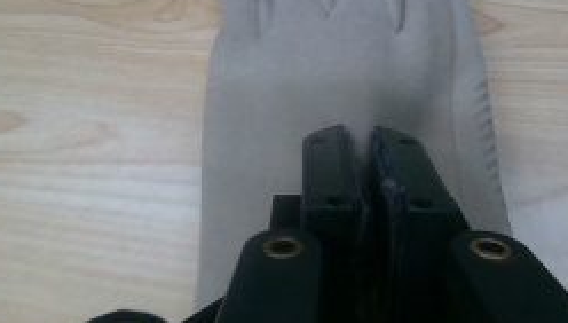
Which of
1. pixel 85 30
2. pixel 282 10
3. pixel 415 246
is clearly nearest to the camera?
pixel 415 246

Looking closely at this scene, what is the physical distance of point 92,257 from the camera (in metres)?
0.152

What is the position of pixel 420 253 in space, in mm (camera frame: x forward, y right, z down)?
(77, 21, 14)

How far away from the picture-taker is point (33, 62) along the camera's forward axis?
19.6cm

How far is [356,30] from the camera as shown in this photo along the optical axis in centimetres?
15.9

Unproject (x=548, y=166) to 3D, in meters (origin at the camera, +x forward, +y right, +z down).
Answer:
(0.144, 0.079, 0.001)

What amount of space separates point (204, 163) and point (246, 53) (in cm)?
4.2

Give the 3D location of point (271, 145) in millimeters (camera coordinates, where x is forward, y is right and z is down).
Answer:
(153, -4, -5)

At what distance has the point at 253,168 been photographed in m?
0.151

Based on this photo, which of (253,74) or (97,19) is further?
(97,19)

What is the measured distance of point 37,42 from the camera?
0.201 m

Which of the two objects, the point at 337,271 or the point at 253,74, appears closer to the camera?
the point at 337,271

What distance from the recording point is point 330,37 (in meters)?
0.161

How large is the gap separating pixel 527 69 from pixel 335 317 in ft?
0.400

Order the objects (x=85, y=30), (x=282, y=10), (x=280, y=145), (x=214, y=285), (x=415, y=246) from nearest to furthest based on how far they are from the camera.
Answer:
(x=415, y=246), (x=214, y=285), (x=280, y=145), (x=282, y=10), (x=85, y=30)

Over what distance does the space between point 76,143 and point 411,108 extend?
113 mm

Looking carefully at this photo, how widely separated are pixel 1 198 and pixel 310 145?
0.389 ft

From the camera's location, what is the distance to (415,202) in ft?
0.259

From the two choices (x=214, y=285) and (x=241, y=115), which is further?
(x=241, y=115)

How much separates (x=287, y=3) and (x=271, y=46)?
1.9 cm

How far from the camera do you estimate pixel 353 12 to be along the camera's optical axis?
0.535 feet

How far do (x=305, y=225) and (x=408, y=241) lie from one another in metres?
0.016

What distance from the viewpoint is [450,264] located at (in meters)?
0.072
